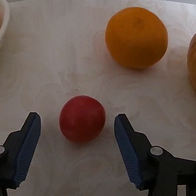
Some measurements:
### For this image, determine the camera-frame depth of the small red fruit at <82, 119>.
Approximately 10.7 cm.

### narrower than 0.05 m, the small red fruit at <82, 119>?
yep

